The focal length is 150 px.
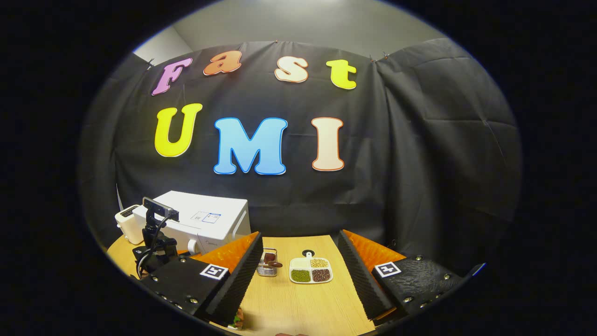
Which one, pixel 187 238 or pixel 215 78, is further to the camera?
pixel 215 78

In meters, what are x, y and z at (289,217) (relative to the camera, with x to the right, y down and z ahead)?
(-0.043, 0.238, 0.653)

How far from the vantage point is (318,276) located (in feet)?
1.217

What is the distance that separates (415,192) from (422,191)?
38 millimetres

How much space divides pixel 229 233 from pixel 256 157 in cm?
38.0

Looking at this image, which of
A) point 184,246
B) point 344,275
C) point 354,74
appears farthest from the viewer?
point 354,74

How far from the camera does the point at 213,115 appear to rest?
0.551 meters

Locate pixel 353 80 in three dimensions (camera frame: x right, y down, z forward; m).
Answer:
(0.314, -0.592, 0.670)

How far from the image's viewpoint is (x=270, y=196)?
24.97 inches

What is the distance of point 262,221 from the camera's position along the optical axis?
2.072ft

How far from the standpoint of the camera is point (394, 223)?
1.943 feet

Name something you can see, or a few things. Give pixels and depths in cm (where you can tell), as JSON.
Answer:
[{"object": "microwave", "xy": [210, 217], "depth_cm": 37.0}, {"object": "food", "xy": [238, 321]}]

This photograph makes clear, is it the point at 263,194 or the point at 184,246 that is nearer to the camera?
the point at 184,246

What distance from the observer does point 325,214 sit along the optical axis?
0.683 m

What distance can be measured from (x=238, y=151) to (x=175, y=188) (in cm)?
40.2

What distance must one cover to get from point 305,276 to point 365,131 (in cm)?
77.1

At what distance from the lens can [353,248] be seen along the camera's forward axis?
0.101 m

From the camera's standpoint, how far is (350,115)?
0.677 meters
